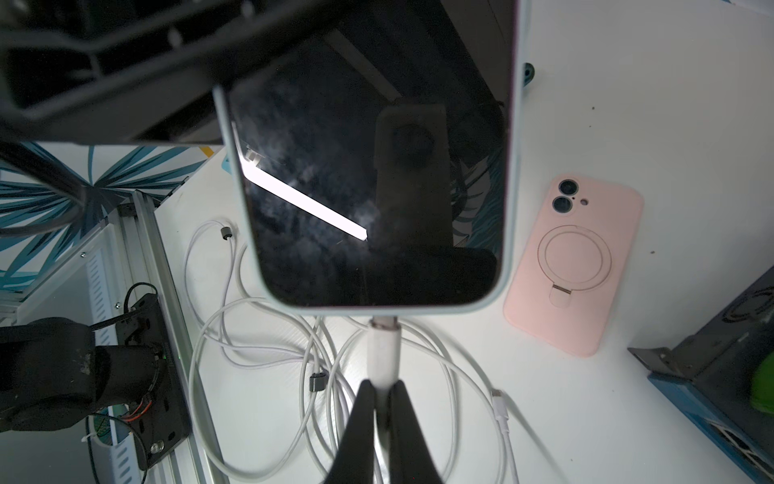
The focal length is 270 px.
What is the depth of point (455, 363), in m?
0.26
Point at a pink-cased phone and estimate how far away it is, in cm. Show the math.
Location: (576, 253)
Edge pixels: (546, 341), (601, 181)
Apparent size = sqrt((601 - 546)^2 + (341 - 181)^2) = 169 px
Physical size: about 15.4 cm
Depth = focal length * physical size / apparent size = 270 * 15.4 / 169 = 24.6 cm
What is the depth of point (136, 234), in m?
0.47
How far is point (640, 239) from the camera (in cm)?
24.5
